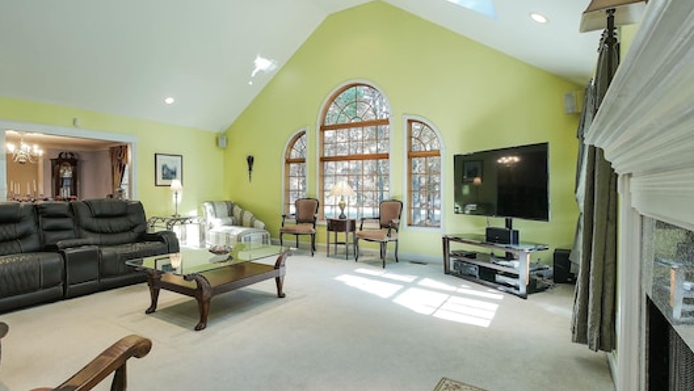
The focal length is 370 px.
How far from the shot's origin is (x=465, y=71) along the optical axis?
5.36 m

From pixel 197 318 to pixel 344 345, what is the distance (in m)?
1.44

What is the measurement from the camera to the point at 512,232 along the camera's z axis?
4.18m

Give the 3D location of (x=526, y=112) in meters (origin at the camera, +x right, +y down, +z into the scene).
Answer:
(2.41, -1.12, 4.91)

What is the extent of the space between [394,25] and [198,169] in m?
4.80

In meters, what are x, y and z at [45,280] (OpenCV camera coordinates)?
(-2.95, 0.83, 3.58)

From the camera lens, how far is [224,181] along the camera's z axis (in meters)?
8.22

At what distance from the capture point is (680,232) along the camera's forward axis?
3.30 ft

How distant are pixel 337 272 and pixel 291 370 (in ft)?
8.91

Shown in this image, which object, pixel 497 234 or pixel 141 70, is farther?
pixel 141 70

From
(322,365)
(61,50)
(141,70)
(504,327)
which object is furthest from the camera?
(141,70)

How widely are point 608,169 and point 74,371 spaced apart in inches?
139

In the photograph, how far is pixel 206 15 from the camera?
211 inches

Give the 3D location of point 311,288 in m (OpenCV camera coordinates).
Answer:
(-0.42, 1.09, 4.29)

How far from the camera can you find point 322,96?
6.82m

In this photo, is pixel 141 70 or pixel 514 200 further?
pixel 141 70

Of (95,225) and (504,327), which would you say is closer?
(504,327)

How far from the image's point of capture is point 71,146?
361 inches

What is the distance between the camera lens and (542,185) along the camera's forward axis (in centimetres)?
397

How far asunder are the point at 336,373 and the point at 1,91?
5.97 m

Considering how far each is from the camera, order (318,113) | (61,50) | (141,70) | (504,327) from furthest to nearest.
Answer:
(318,113), (141,70), (61,50), (504,327)

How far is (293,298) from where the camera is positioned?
389cm

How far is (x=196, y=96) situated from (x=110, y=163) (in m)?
4.16
